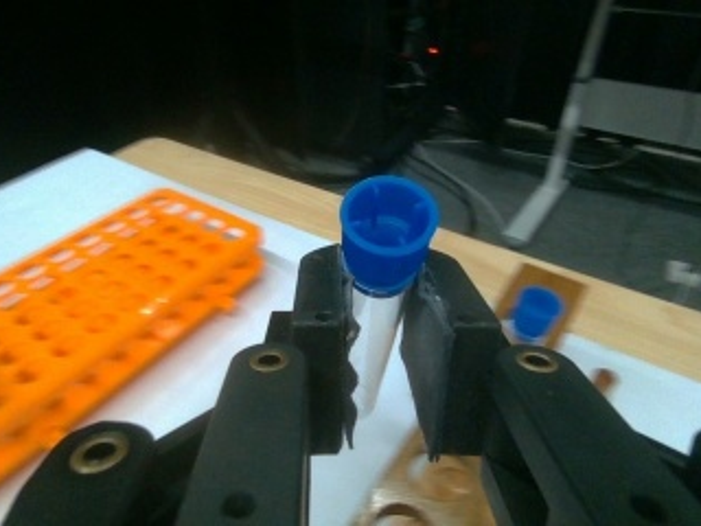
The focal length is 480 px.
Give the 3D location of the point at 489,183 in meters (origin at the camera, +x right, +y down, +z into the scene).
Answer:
(0.504, -0.291, 1.757)

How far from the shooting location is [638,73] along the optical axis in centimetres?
156.4

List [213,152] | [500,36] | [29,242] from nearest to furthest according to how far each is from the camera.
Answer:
1. [29,242]
2. [500,36]
3. [213,152]

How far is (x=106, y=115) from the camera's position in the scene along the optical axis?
4.171 feet

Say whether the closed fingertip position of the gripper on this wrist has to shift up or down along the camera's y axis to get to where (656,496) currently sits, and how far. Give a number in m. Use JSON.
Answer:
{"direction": "down", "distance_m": 0.016}

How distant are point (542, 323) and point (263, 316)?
0.722 ft

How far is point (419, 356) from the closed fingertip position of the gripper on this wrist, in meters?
0.03

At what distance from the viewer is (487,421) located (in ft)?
0.25

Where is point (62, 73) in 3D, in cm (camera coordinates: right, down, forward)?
(-70.0, -46.1, 111.6)

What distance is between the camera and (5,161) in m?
1.04

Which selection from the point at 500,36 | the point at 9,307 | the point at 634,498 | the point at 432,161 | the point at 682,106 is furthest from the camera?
the point at 432,161

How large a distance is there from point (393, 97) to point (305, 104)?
341 millimetres

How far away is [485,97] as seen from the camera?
1.69 meters

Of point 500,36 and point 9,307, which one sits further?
point 500,36

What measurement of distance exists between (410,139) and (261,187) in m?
1.46

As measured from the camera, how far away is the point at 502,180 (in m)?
1.77

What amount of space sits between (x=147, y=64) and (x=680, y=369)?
1.46 m

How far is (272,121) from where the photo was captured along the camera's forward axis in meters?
1.62

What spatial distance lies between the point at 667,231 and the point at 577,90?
51.8cm

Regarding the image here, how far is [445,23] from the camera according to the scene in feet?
6.05

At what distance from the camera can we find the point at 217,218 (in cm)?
37.1

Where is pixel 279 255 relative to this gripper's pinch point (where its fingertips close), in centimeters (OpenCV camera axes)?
(-6.6, -1.3, 30.0)

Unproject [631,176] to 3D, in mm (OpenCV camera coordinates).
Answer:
(1016, -313, 1763)

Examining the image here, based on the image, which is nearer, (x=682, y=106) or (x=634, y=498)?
(x=634, y=498)

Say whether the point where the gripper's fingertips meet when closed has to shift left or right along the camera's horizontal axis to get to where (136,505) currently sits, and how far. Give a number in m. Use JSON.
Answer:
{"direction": "left", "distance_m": 0.026}

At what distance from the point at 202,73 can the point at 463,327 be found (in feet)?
5.49

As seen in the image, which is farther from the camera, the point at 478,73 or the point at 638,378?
the point at 478,73
